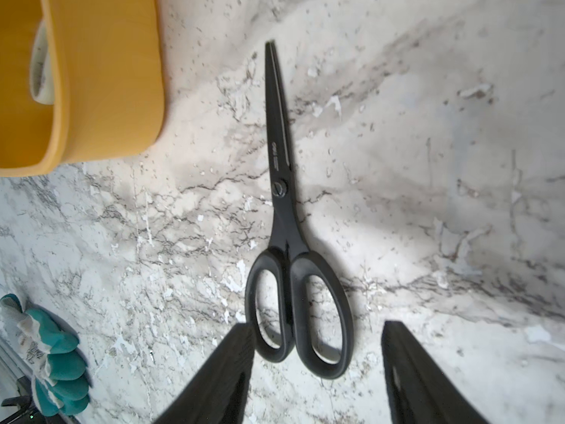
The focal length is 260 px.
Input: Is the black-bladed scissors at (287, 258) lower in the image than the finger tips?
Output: nope
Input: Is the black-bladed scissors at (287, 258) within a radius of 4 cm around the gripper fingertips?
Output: nope
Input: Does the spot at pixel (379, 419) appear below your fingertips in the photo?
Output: yep
